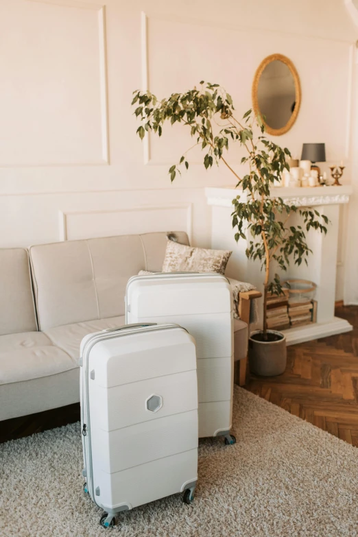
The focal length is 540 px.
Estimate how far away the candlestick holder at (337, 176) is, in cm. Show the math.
Edge pixels: (336, 165), (336, 185)
Real size ~ 15.3 cm
Size in the image = 185 - 165 = 20 px
Distance from the camera = focal length * real size / size in the image = 540 * 15.3 / 20 = 413.1 cm
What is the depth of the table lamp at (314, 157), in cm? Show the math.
Edge pixels: (318, 143), (318, 175)
Real size ~ 24.7 cm
Size in the image = 175 - 143 = 32 px
Distance from the camera = focal length * real size / size in the image = 540 * 24.7 / 32 = 416.8 cm
